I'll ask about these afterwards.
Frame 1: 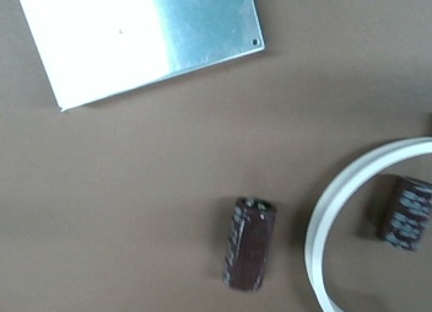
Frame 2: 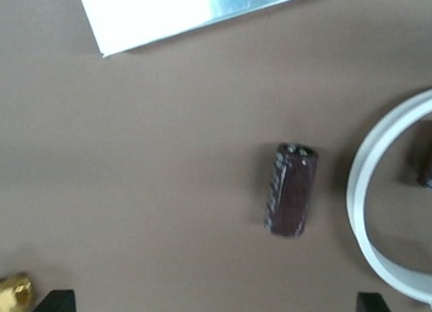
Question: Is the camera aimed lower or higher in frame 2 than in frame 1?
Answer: Lower

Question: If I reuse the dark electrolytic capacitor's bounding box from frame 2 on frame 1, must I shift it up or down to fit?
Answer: Down

